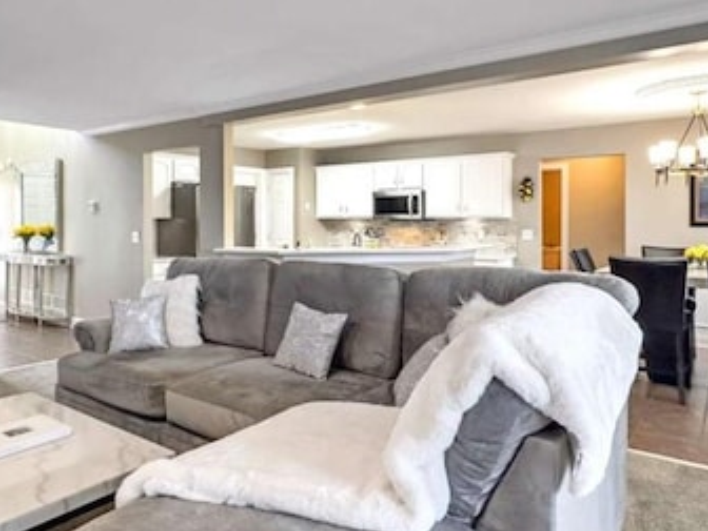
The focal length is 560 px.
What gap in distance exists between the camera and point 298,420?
2.00m

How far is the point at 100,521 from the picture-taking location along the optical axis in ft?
4.65

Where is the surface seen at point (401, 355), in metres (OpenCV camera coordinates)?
(0.22, 0.43, 2.83)

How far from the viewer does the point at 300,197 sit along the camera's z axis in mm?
8349

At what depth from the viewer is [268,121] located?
5.74 meters

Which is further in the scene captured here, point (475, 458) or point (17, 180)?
point (17, 180)

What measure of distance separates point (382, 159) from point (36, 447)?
260 inches

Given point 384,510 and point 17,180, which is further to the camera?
point 17,180

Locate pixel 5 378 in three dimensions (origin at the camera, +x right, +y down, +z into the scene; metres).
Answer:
(-2.93, 0.93, 4.56)

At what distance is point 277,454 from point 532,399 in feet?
2.46

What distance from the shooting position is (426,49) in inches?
144

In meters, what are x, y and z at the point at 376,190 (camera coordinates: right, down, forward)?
(0.28, -1.06, 7.86)

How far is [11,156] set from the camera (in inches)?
306

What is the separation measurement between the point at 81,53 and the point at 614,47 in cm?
330

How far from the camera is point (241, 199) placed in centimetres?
808

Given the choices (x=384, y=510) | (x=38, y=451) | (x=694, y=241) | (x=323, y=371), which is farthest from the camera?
(x=694, y=241)

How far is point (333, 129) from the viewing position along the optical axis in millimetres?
6580

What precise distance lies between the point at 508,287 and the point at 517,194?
191 inches

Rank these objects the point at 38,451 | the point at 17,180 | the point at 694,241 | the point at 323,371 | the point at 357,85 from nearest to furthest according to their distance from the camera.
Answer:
the point at 38,451
the point at 323,371
the point at 357,85
the point at 694,241
the point at 17,180

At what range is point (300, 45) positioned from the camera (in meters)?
3.49

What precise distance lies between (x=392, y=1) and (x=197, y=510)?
2.48 meters

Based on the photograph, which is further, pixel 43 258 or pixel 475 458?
pixel 43 258

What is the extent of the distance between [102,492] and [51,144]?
6595mm
